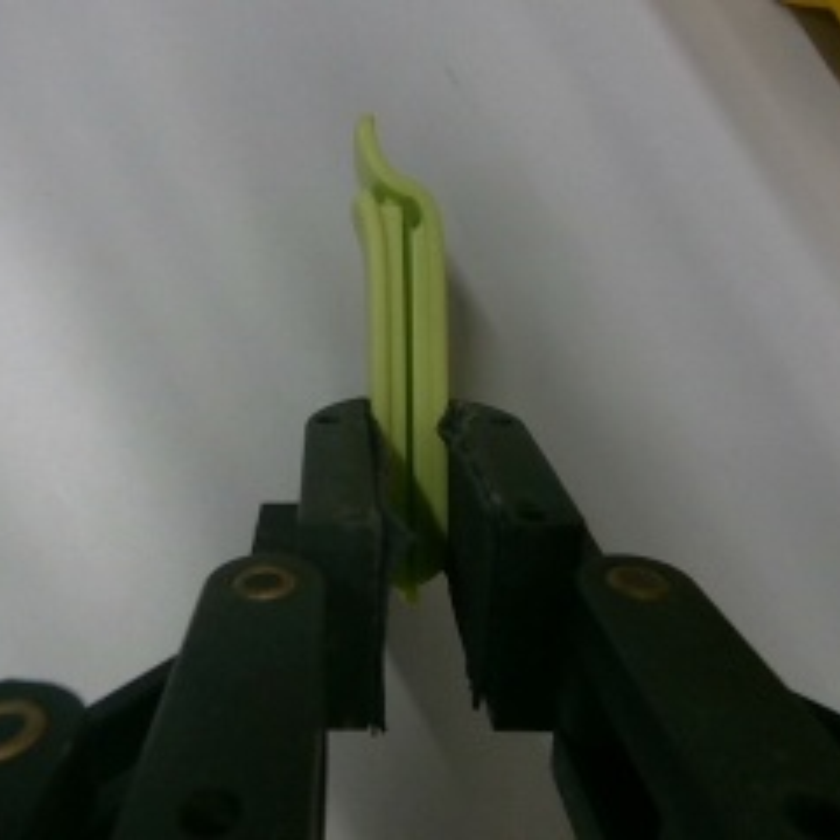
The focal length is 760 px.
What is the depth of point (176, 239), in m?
0.129
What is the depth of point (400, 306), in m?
0.086
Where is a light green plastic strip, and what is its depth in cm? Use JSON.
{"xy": [393, 211], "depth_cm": 8.7}
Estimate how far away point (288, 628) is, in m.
0.061
